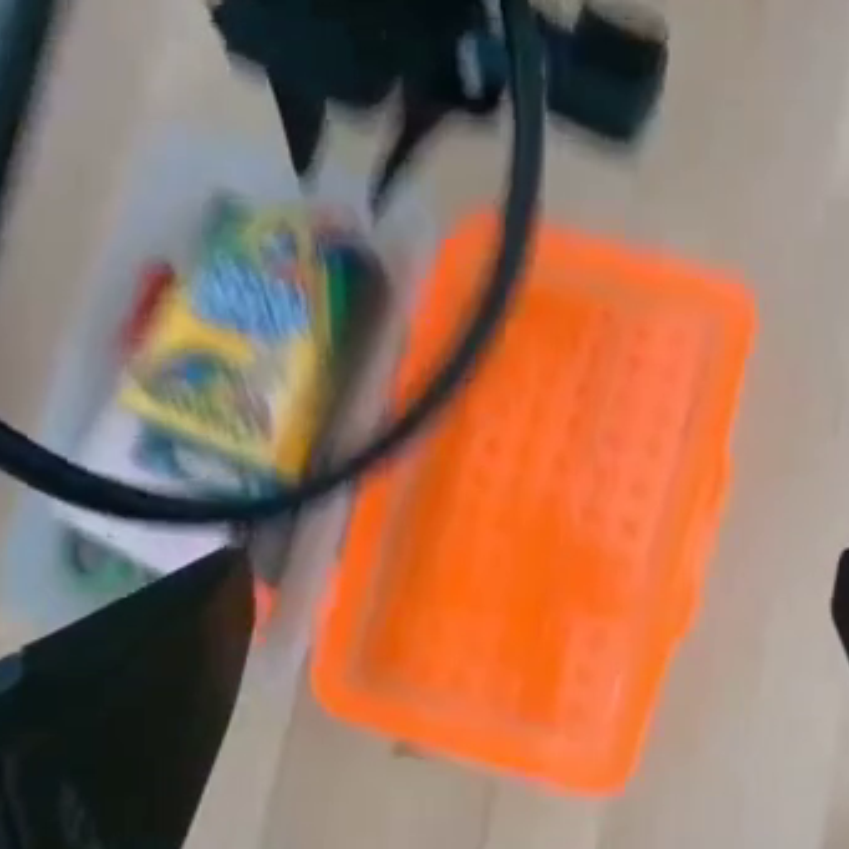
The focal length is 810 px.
the orange perforated lid at 519,583 max extent - 23.9 centimetres
the orange perforated lid at 519,583 width, estimated - 14.7 centimetres
